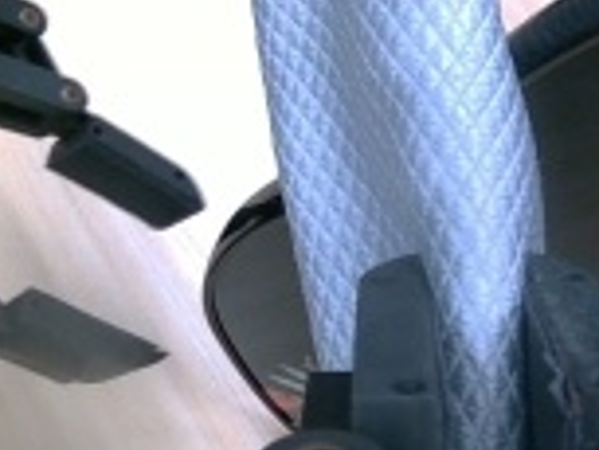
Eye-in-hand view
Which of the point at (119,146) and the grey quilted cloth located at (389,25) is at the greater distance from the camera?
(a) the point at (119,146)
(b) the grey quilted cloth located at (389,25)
(a)
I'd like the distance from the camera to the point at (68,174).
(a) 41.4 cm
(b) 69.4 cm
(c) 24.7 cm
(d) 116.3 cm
(c)
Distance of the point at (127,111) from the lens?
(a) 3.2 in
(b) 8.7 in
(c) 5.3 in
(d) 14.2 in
(d)
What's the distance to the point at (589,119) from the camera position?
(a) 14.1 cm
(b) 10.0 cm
(a)
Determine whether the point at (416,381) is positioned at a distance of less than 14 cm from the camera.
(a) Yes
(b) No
(a)
